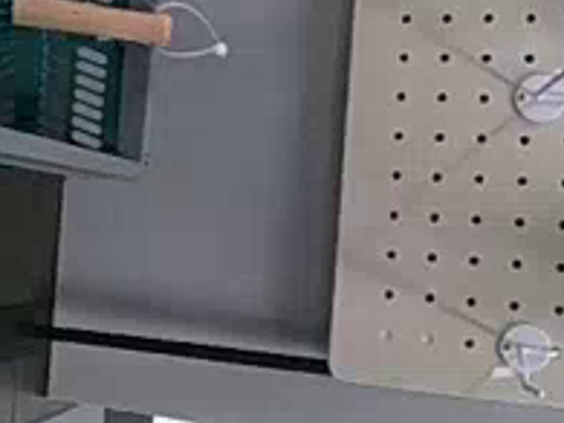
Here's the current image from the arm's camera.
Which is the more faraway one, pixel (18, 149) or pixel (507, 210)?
Pixel (507, 210)
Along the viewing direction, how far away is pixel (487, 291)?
44.1 centimetres
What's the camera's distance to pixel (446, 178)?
45.0 centimetres
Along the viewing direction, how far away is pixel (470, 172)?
44.7 centimetres
